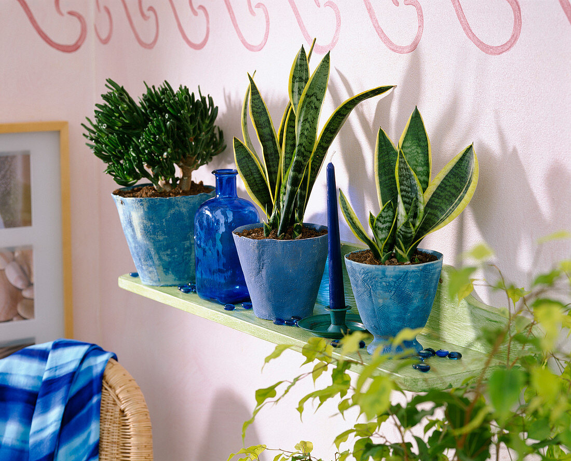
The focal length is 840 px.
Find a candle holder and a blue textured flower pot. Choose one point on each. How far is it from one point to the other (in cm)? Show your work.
Candle holder: pixel (332, 323), depth ≈ 130.7 cm
Blue textured flower pot: pixel (394, 297), depth ≈ 116.7 cm
Offset in the image plane ≈ 9.3 cm
Depth offset = 130.7 − 116.7 = 14.0 cm
Straight-line distance = √(offset in the image plane² + depth offset²) = √(9.3² + 14.0²) = 16.8 cm
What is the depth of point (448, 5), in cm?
124.3
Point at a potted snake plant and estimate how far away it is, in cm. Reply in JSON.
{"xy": [287, 191], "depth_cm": 130.6}
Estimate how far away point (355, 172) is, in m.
1.416
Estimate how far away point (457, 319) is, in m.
1.247
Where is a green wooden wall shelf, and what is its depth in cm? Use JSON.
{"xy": [435, 331], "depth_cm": 128.3}
